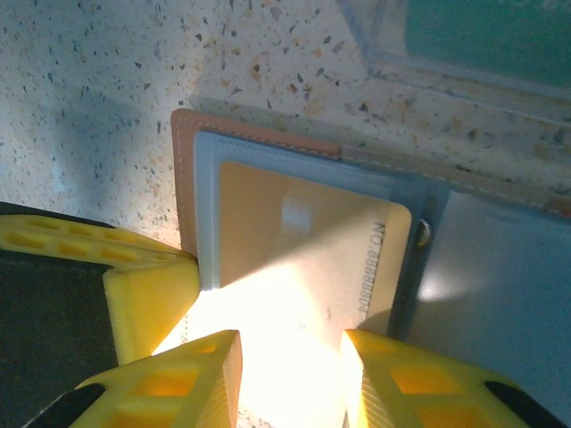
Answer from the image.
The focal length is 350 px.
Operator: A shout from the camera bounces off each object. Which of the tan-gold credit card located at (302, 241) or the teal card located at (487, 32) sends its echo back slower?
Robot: The tan-gold credit card.
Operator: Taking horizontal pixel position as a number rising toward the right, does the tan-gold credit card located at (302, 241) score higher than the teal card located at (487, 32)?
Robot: No.
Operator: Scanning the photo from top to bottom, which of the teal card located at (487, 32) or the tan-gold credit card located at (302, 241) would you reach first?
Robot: The teal card.
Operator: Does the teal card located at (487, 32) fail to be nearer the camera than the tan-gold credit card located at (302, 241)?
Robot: No.
